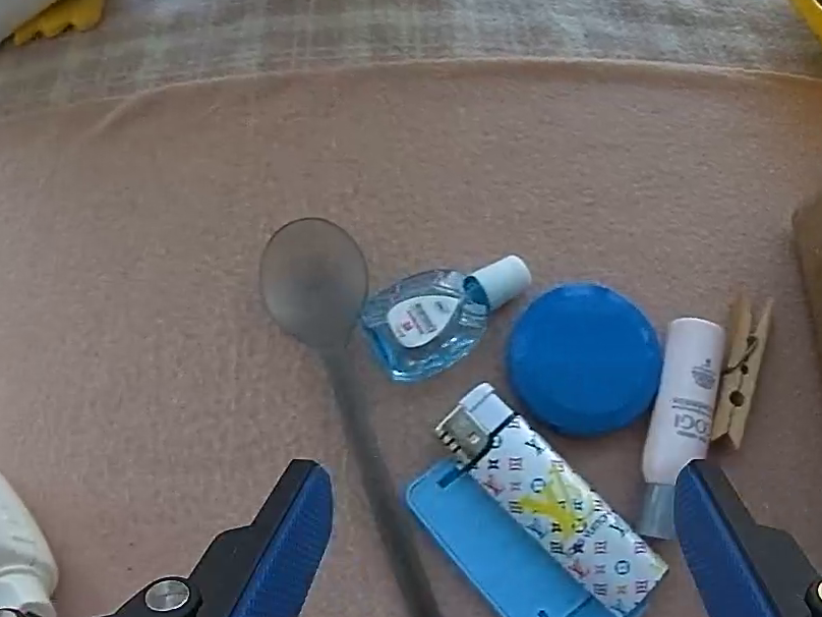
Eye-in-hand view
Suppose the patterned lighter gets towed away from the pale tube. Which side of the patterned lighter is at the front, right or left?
left
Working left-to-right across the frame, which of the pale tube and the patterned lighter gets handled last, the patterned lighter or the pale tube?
the pale tube
